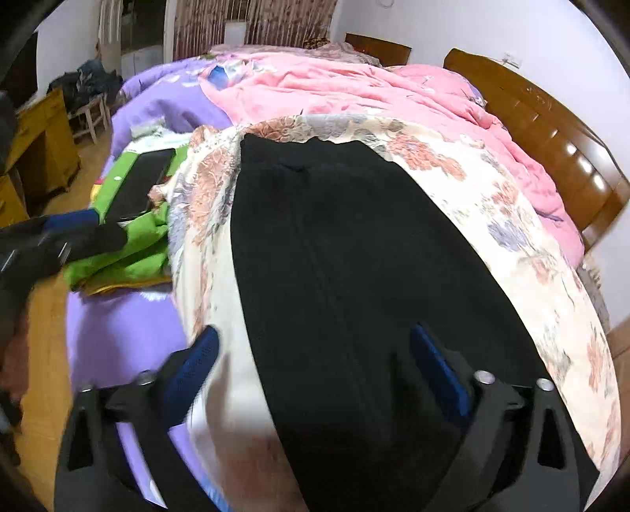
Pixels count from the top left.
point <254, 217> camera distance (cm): 17.2
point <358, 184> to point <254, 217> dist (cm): 9.4
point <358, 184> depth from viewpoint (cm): 20.3
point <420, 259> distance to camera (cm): 17.9
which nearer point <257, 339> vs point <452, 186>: point <257, 339>
